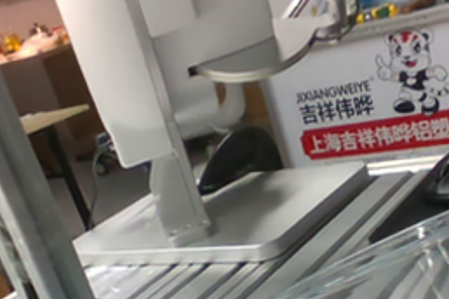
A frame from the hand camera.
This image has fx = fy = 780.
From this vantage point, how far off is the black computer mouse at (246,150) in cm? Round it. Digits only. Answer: 90
